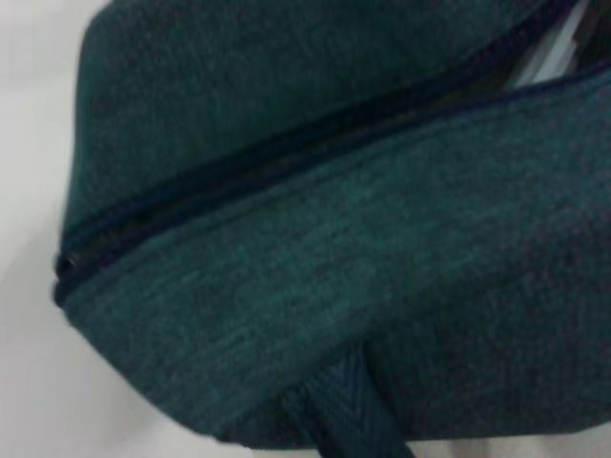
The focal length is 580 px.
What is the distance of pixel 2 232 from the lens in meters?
0.369

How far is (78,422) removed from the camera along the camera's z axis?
29.6cm

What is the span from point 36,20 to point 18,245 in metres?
0.228

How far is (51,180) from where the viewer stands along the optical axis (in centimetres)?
38.8

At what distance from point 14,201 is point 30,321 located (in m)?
0.093

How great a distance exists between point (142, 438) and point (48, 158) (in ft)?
0.696

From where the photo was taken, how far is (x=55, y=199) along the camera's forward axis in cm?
37.9

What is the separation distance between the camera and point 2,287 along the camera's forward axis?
346mm

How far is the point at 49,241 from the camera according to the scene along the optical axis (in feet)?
1.185

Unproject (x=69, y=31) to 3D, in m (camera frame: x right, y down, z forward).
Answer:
(-0.197, -0.162, 0.474)

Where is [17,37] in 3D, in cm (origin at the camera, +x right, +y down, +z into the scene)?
(-24.1, -15.8, 47.7)

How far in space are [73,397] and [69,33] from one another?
12.08 inches

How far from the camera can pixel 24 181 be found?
390mm

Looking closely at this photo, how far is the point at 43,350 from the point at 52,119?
0.181 m

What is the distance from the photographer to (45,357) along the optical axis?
1.045 ft

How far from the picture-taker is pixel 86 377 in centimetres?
31.0

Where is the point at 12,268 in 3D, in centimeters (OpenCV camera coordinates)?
(-18.1, 2.3, 35.3)
